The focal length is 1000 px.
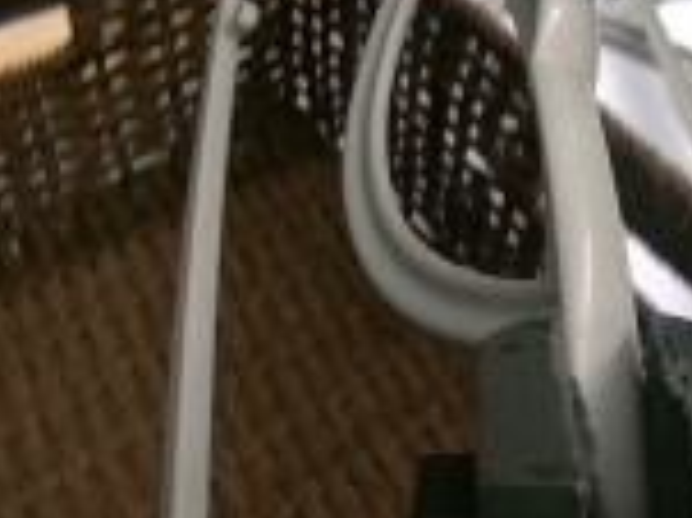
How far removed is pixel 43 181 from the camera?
1.295 ft

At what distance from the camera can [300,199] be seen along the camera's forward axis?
413mm

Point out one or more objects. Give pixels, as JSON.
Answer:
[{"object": "hanger", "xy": [570, 135]}]

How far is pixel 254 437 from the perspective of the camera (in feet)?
1.12

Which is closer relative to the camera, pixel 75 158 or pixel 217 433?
pixel 217 433

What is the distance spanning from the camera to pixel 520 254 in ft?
1.11

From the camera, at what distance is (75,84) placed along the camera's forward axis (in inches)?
14.88

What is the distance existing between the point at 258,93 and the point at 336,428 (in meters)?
0.16

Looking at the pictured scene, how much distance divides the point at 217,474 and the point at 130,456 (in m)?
0.03

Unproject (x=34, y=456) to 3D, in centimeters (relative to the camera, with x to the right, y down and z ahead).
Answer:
(-9.8, 6.4, 33.7)

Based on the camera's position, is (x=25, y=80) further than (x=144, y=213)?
No

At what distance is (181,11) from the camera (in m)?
0.39

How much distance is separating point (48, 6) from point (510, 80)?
15.4 centimetres

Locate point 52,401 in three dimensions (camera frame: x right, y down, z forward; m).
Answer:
(-0.096, 0.048, 0.351)

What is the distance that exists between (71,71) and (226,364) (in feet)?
0.38

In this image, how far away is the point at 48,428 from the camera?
0.34 m

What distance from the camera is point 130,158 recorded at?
0.41 meters

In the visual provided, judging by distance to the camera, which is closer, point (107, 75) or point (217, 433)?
point (217, 433)
